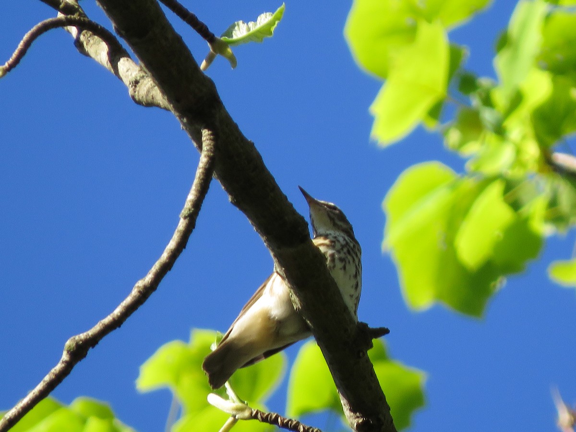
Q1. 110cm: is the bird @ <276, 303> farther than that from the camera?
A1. Nope.

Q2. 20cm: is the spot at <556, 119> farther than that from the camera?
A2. Yep.

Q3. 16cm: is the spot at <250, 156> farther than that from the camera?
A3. Yep.

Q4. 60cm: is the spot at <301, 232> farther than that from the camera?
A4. Nope.

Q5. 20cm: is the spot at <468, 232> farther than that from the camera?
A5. Yep.

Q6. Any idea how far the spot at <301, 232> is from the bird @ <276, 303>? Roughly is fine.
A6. 16cm.

